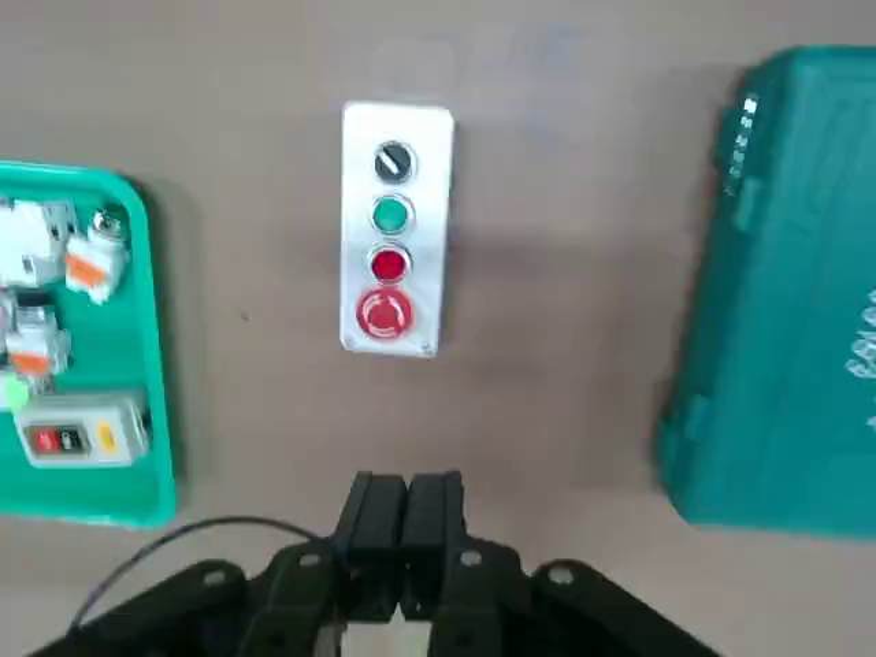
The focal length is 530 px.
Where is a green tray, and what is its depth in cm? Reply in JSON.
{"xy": [117, 345], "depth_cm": 48.0}
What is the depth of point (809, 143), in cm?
32.3
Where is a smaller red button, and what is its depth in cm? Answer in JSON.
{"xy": [388, 260], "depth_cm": 35.9}
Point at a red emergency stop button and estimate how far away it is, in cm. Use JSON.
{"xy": [385, 311], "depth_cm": 36.8}
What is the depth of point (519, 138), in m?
0.400
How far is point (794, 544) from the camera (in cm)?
50.1
